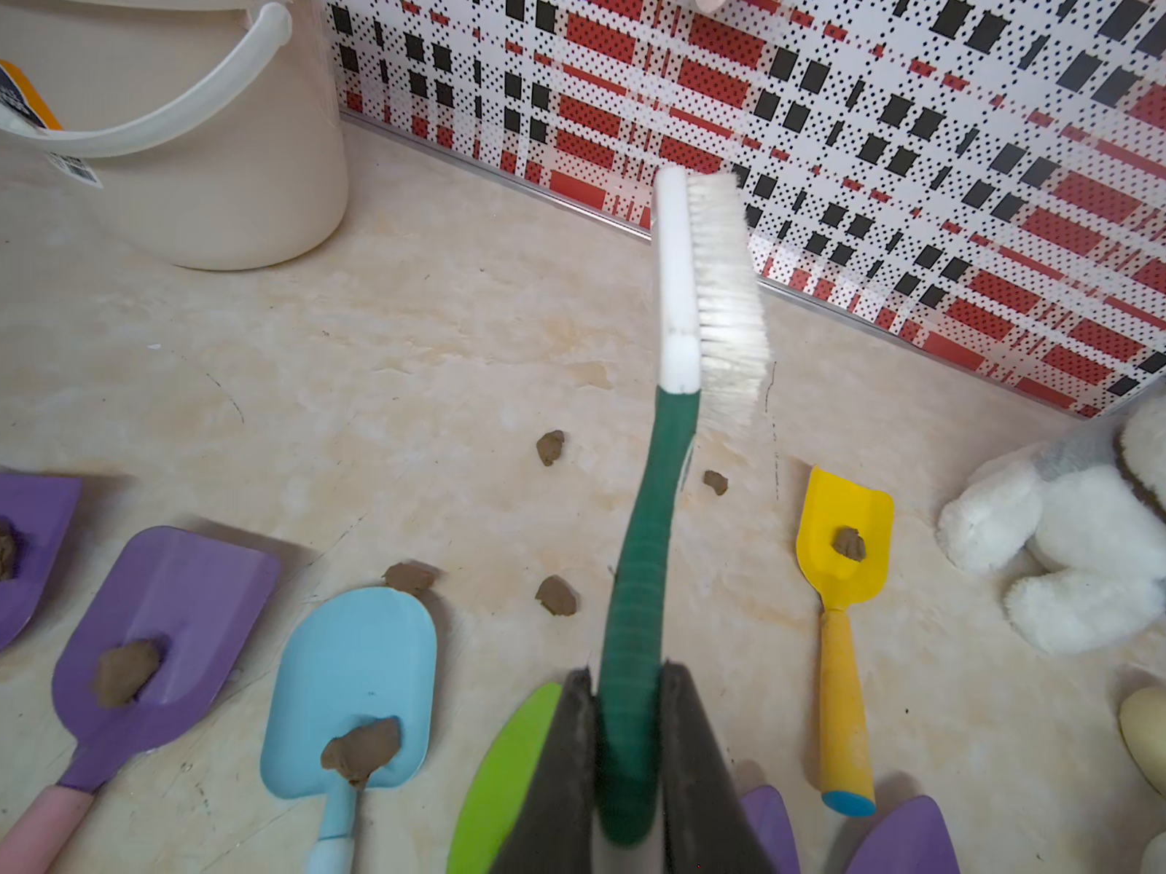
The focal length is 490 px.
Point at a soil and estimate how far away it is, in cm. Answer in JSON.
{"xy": [353, 754], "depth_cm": 22.0}
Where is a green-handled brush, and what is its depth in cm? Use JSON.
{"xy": [713, 368], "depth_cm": 12.4}
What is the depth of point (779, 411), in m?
0.43
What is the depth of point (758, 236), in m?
0.57
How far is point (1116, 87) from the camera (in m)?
0.39
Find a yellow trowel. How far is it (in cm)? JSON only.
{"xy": [849, 514], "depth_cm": 36.6}
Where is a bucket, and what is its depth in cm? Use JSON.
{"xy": [174, 101], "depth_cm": 25.8}
